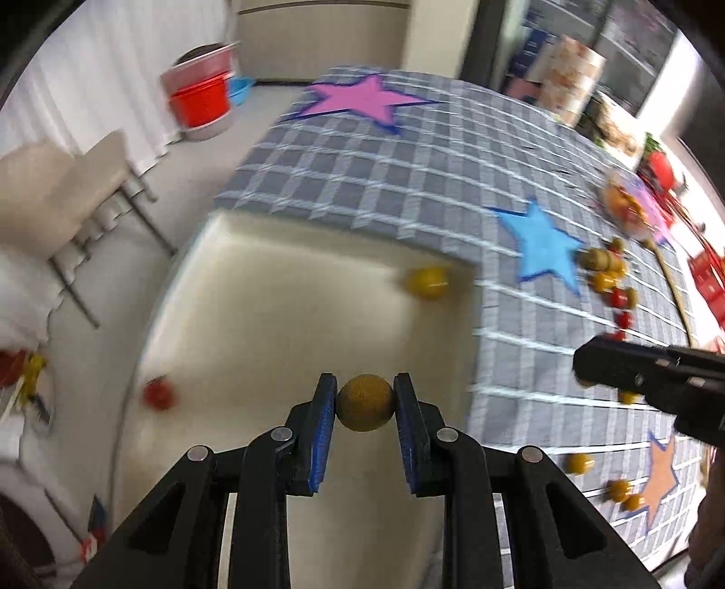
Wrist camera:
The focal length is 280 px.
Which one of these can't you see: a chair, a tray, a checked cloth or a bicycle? Bicycle
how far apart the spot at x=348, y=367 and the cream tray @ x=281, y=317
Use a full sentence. The spot at x=348, y=367 and the cream tray @ x=281, y=317 are 60 millimeters apart.
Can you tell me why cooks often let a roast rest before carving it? Resting helps the meat hold on to its juices when it is cut.
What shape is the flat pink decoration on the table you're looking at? A five-pointed star
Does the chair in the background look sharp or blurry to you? Blurry
